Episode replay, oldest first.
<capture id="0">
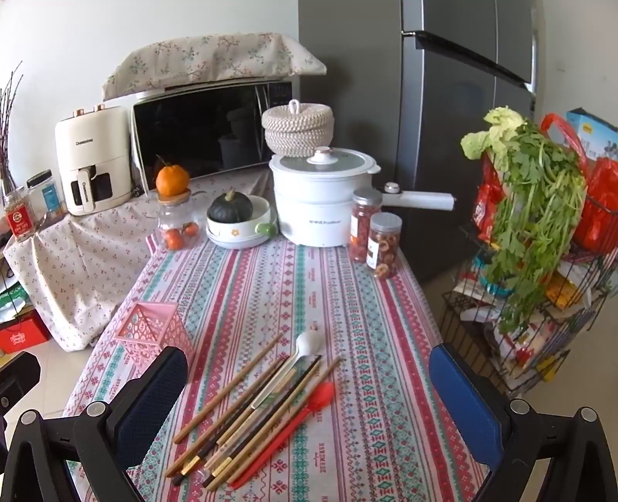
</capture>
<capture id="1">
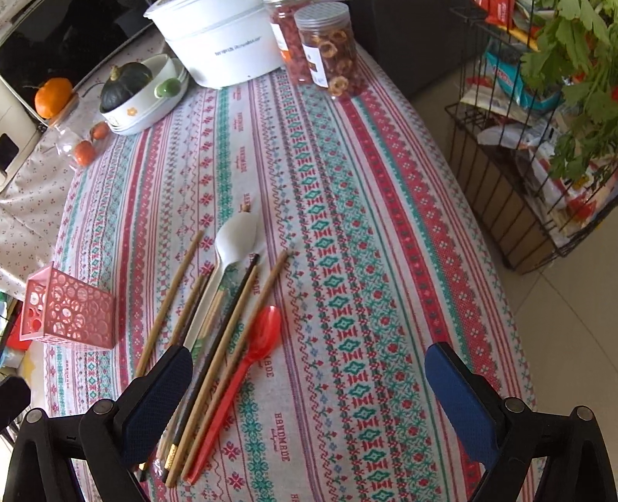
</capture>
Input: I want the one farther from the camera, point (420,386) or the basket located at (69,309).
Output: basket located at (69,309)
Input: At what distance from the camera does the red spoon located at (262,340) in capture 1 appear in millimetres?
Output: 221
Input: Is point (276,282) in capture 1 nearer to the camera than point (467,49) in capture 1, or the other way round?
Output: point (276,282) in capture 1
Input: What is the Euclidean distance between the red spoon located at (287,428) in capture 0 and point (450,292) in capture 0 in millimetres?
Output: 514
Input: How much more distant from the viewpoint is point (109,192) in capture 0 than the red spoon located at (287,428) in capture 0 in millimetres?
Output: 346
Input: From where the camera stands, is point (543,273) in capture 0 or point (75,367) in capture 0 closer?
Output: point (543,273) in capture 0
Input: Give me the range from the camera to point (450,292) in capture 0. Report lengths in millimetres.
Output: 638
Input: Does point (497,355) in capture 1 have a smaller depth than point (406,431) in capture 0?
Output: yes
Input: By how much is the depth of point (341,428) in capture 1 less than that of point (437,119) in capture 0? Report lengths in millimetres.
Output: 456
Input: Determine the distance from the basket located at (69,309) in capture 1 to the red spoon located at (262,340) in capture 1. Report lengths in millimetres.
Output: 210
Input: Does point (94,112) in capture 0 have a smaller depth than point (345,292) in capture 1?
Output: no
